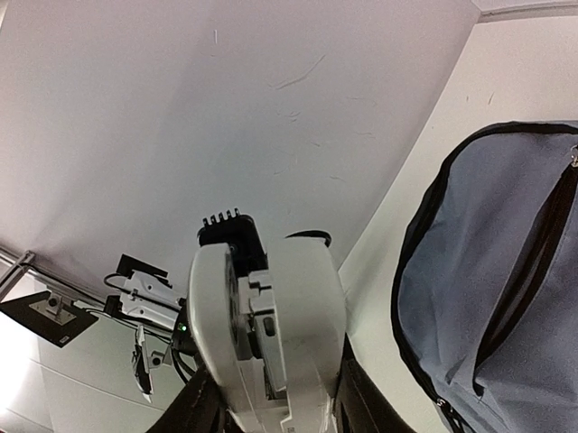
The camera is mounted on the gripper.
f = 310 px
**Looking at this photo, what's the depth of the point at (477, 223)?
[a] 27.9 centimetres
[b] 129.4 centimetres
[c] 60.1 centimetres
[d] 12.9 centimetres**
a

**In this picture, how far from the camera is the point at (312, 124)?
[a] 60.1 centimetres
[b] 126.6 centimetres**
a

**the point at (283, 54) further from lens than the point at (231, 357)
[a] No
[b] Yes**
b

**Compute the norm of the vector from the point at (365, 101) to the point at (312, 124).
[a] 22.7 centimetres
[b] 6.4 centimetres
[c] 12.0 centimetres
[d] 3.4 centimetres**
c

**How far from the point at (545, 133) is the point at (231, 357)?
[a] 33.3 centimetres
[b] 16.0 centimetres
[c] 23.1 centimetres**
a

